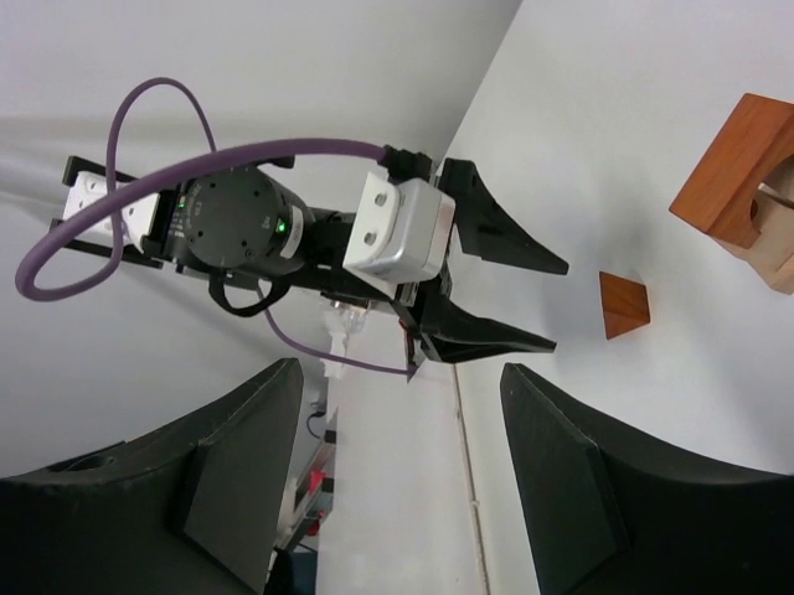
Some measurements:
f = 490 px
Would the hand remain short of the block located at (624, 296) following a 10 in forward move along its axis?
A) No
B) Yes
A) No
